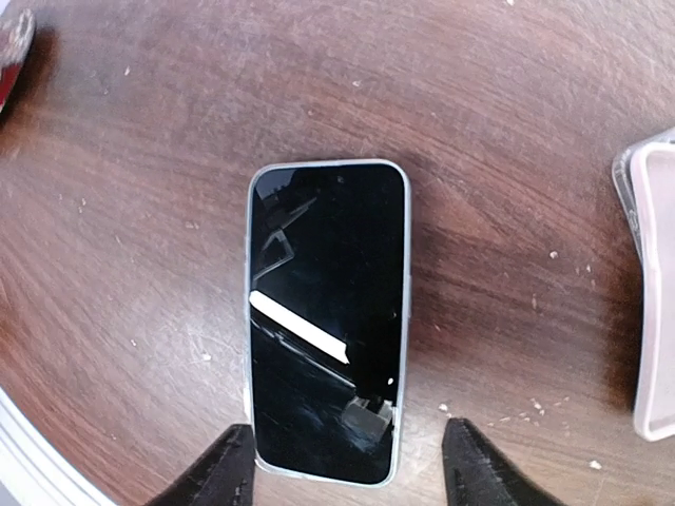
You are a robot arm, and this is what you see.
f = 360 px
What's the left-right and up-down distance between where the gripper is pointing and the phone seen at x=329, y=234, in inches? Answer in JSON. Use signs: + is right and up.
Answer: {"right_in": -0.3, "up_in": 1.3}
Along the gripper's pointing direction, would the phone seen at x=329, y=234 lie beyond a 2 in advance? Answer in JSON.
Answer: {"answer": true}
